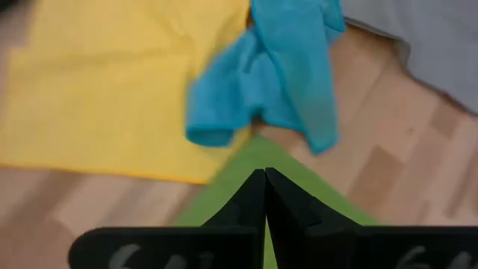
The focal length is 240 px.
If the end effector should aim straight at the turquoise towel at [266, 81], what in-plane move is needed (cm)? Answer in JSON. Use signs: + is right and down.
=> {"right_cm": 2.0, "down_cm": -1.9}
Tell me how the hand must move, in its own frame, to be at the yellow towel at [113, 57]. In cm, please. Answer in JSON. Count right and down and forward as positive.
=> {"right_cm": -17.6, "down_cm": -4.7, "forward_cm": 23.0}
Does the extended centerline of the gripper come within 4 cm of the green towel at [261, 155]? Answer in JSON.
=> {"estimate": false}
